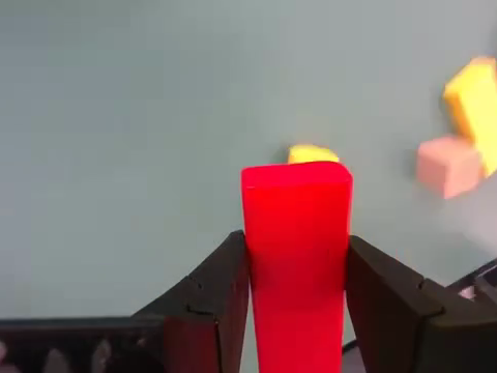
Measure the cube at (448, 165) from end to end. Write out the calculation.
True size ~ 4.3 cm
Endpoints: (442, 138), (455, 195)
Size in pixels = sqrt((455 - 442)**2 + (195 - 138)**2) = 58 px
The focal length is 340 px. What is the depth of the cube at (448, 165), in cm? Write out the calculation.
Depth = focal length * true size / size in pixels = 340 * 4.3 / 58 = 25.2 cm
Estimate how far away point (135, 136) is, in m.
0.172
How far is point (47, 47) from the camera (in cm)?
14.2
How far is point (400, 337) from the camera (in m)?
0.067
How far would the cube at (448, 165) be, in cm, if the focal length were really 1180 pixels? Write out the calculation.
Depth = focal length * true size / size in pixels = 1180 * 4.3 / 58 = 87.5 cm
